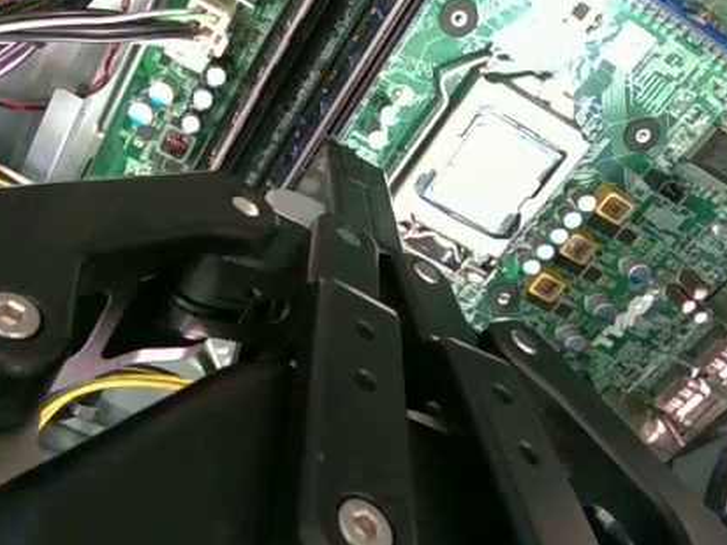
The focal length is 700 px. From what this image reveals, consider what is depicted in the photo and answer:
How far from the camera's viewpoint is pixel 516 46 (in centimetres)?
22.2

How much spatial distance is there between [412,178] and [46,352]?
0.592 feet

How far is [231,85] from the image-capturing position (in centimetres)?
21.3

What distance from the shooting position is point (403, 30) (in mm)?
212

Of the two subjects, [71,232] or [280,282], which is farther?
[280,282]

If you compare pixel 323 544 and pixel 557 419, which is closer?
pixel 323 544

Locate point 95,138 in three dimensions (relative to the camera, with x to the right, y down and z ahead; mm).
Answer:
(-94, -47, 234)

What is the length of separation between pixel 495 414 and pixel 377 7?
147 mm

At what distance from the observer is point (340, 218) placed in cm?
13.1

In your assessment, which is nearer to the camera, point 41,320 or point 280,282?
point 41,320

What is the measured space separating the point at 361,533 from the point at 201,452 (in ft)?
0.06

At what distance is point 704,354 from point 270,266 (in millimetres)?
230

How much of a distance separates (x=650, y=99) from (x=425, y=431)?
0.18 meters

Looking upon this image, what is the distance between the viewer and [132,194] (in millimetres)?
102

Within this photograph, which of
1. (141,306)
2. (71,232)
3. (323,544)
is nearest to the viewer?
(323,544)

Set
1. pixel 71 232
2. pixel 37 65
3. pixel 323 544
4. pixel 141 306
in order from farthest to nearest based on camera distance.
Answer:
pixel 37 65 > pixel 141 306 > pixel 71 232 > pixel 323 544

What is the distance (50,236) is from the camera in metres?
0.09

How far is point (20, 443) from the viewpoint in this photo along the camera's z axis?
0.07 m

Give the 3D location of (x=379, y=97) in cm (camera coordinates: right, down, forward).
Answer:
(0.5, -5.7, 22.7)

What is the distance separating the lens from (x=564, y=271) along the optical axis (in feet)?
0.87

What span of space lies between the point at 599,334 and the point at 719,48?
0.368ft

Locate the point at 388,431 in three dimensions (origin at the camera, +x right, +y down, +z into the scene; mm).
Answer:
(3, 18, 80)

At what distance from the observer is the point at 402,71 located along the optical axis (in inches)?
8.78
